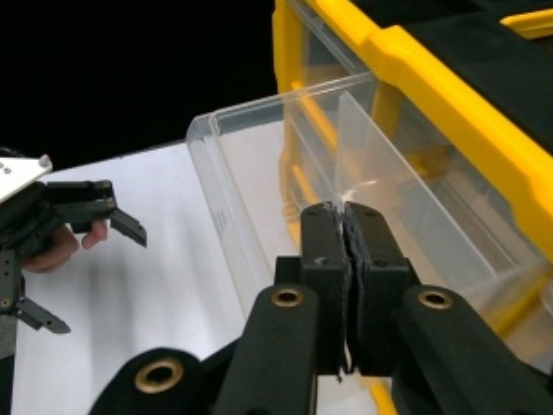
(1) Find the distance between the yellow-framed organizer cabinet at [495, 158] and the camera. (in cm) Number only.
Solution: 13.1
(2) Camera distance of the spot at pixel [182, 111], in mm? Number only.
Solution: 966
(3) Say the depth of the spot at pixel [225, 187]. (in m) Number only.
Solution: 0.154
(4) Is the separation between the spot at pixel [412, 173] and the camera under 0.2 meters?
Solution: Yes.
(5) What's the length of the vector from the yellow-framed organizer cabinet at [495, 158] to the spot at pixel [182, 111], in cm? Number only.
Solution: 91.4
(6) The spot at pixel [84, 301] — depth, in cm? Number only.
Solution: 45.1
